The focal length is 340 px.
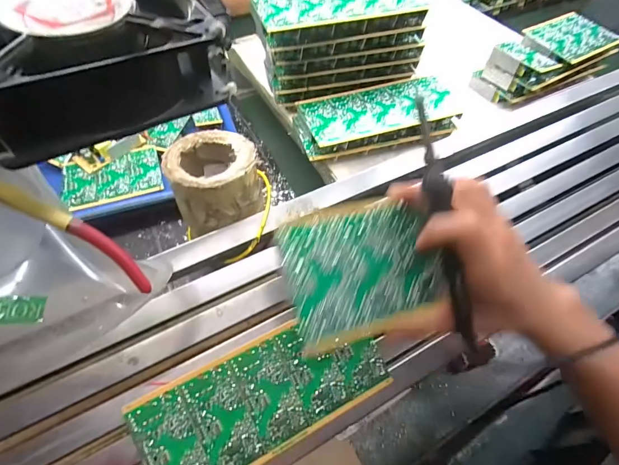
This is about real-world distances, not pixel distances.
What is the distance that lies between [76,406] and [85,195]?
28.7 centimetres

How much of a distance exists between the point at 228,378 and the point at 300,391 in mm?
66

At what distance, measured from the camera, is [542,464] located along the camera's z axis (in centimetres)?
58.4

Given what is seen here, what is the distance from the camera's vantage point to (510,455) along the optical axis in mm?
651

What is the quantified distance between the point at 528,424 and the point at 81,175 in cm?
90.1

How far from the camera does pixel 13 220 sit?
0.632 feet

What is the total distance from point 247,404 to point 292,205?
0.20 meters

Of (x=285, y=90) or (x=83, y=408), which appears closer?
(x=83, y=408)

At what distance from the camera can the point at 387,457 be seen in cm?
34.6

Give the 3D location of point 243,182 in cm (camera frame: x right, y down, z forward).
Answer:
(-7.0, -5.4, 36.3)

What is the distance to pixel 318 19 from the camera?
0.41 metres

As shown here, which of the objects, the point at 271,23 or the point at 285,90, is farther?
the point at 285,90

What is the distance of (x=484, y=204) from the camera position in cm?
25.8

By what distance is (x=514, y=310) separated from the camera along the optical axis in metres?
0.25

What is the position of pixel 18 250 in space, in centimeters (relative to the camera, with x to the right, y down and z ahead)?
(-16.7, 1.0, 19.4)

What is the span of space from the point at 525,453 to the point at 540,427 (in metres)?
0.06

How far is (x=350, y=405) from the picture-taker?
1.032 ft

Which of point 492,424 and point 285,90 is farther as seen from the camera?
point 492,424

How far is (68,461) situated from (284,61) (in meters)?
0.48

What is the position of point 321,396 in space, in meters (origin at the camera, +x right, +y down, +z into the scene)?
(0.011, 0.151, 0.311)

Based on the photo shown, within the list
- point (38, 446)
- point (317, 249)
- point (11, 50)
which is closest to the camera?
point (11, 50)

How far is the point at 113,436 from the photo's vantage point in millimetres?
298

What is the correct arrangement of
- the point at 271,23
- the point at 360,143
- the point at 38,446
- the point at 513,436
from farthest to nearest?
1. the point at 513,436
2. the point at 360,143
3. the point at 271,23
4. the point at 38,446
